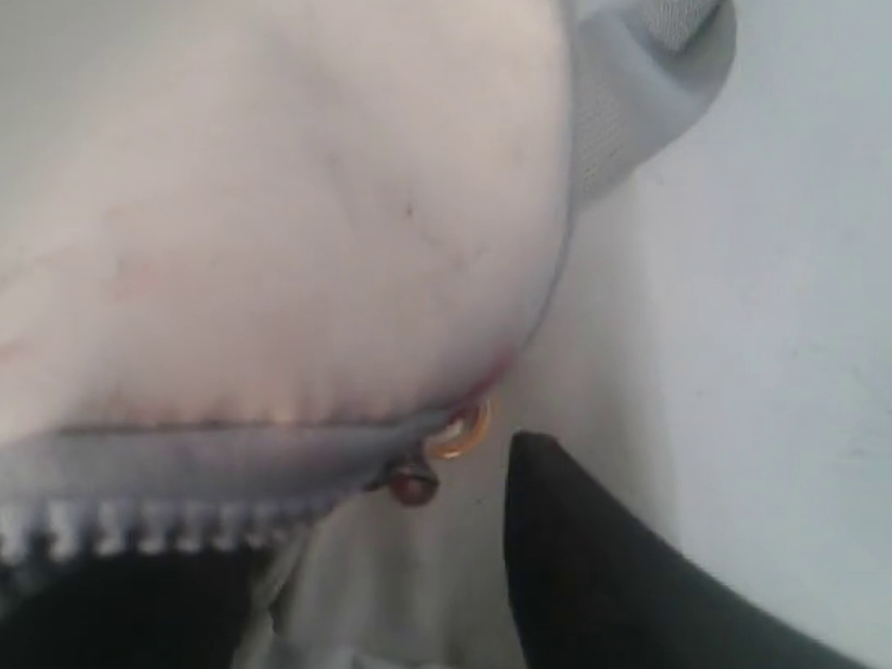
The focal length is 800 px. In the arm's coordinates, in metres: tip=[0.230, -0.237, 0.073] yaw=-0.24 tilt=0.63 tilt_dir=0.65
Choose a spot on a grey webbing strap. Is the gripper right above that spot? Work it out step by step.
Grey webbing strap: pixel (653, 61)
Going straight down, the gripper lands at: (259, 451)
Gap right in the image ≈ 0.108 m
Gap up in the image ≈ 0.102 m
Image right, in the arm's axes = (cos(yaw), sin(yaw)) = (cos(-0.24), sin(-0.24)) = (0.971, -0.238)
Image up, in the arm's axes = (-sin(yaw), cos(yaw)) = (0.238, 0.971)
Move = gap right * image right + gap up * image up = 0.108 * (0.971, -0.238) + 0.102 * (0.238, 0.971) = (0.129, 0.073) m
New position = tip + move = (0.230, -0.237) + (0.129, 0.073) = (0.359, -0.164) m
Length of the move = sqrt(0.129^2 + 0.073^2) = 0.148 m
Lined up (within 0.02 m)? 0.148 >= 0.02, so no
